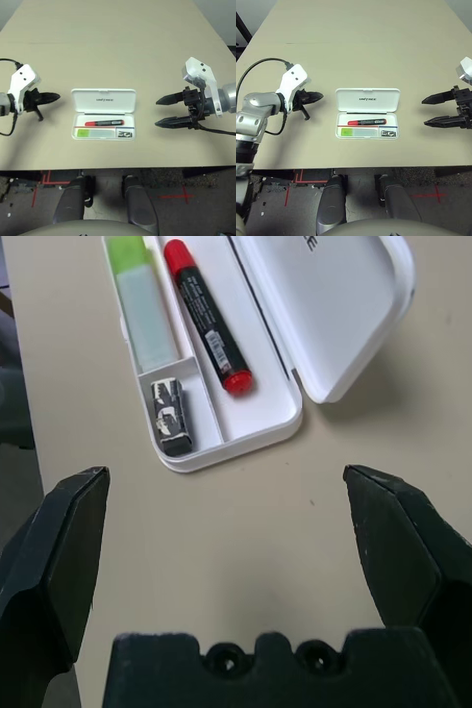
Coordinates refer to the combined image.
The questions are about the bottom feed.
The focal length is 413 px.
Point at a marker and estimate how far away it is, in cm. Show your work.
Position in the image: (205, 312)
Opposite edges: (195, 324), (219, 312)
Apparent span = sqrt((219 - 195)**2 + (324 - 312)**2) = 27 px
True span ~ 1.6 cm
Depth = focal length * true span / apparent span = 413 * 1.6 / 27 = 24.5 cm
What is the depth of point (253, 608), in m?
0.202
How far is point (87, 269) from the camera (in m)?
0.306
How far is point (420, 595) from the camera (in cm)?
8.3
